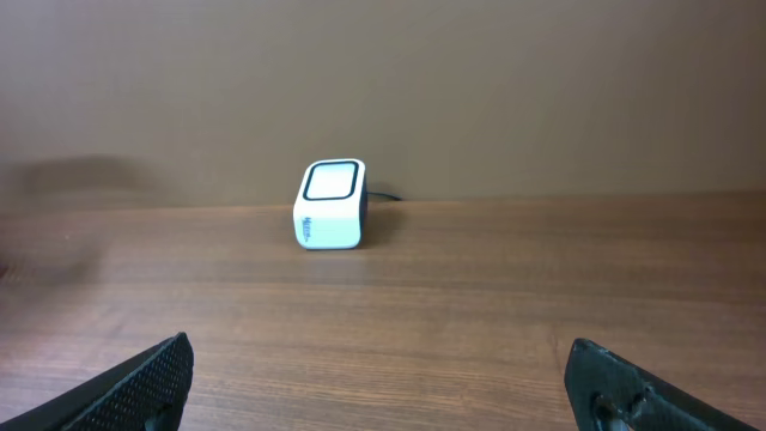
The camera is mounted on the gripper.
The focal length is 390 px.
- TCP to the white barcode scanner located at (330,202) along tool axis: 39.7 cm
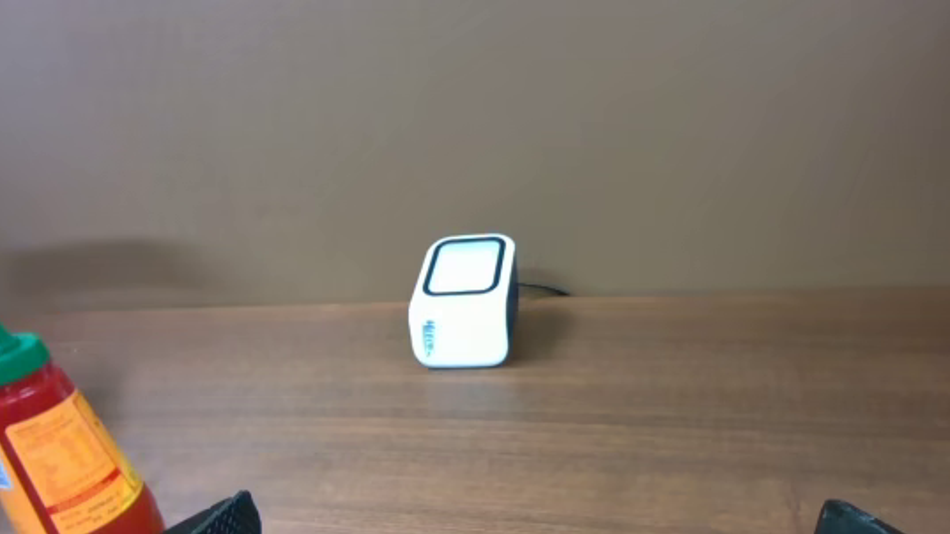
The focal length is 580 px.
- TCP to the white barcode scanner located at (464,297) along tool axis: 39.9 cm
